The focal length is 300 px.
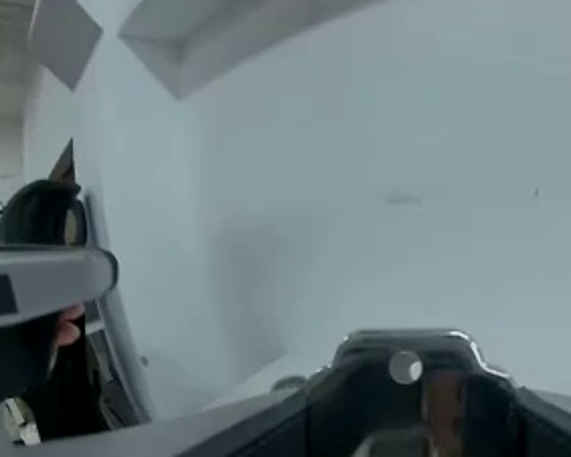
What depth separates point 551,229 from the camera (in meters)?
0.261

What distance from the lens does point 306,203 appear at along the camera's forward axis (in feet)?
1.758

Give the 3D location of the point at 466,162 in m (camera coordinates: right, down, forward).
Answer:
(0.218, -0.087, 0.329)

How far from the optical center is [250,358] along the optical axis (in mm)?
768

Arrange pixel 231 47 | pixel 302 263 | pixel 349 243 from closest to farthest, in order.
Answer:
pixel 349 243 < pixel 302 263 < pixel 231 47

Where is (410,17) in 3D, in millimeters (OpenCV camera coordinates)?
(146, -298, 354)

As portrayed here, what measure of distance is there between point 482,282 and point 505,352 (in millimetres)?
112

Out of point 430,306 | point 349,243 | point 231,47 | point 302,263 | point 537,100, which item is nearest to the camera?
point 537,100

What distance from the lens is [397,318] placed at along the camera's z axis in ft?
1.442

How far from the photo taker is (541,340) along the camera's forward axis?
0.923 feet

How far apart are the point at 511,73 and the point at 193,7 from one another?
655mm

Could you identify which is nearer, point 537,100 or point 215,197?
point 537,100

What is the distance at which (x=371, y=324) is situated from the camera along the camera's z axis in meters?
0.479

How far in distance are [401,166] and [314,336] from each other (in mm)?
366

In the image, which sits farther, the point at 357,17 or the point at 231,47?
the point at 231,47

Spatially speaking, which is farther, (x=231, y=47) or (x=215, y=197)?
(x=215, y=197)

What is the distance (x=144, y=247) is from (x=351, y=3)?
655mm

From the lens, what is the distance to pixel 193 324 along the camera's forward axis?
81.1cm

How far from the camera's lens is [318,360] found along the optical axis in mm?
573

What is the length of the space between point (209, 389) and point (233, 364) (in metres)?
0.095

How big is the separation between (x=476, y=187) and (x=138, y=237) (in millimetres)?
711

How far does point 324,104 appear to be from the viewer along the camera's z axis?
478 millimetres

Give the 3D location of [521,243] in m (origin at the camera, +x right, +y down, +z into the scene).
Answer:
(0.277, 0.016, 0.290)
